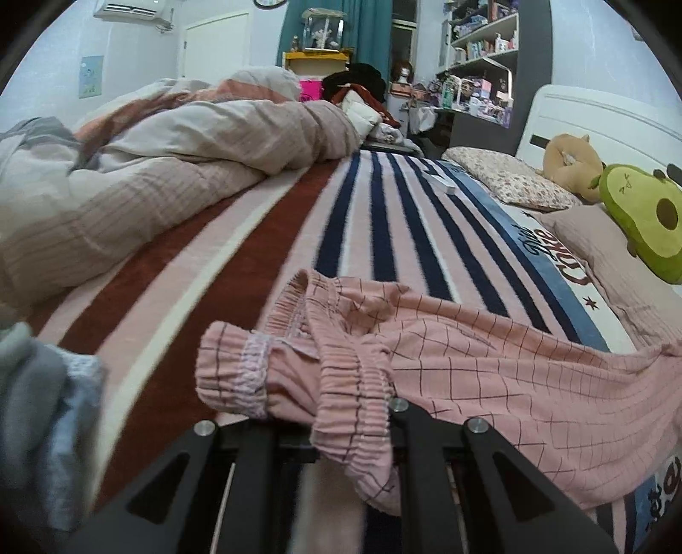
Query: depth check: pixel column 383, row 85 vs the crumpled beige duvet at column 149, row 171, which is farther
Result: Pixel column 383, row 85
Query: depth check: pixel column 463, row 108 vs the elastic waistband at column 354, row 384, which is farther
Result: Pixel column 463, row 108
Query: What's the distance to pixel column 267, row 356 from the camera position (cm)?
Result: 7.4 centimetres
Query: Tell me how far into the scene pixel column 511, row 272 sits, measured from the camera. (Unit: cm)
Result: 34.8 centimetres
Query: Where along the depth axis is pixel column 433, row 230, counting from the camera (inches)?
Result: 17.1 inches
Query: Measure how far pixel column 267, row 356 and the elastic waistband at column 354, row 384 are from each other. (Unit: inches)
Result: 1.1 inches
